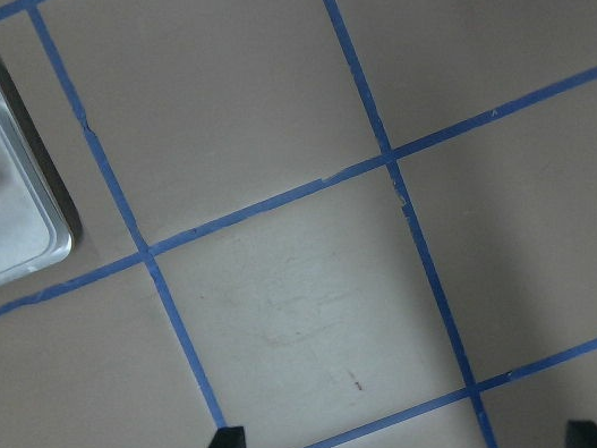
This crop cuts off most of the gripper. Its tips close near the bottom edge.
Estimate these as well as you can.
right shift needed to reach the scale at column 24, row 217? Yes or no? no
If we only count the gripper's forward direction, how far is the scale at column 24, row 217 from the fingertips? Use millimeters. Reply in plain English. Measured along the approach axis, the fingertips are short of the scale at column 24, row 217 by 288 millimeters.
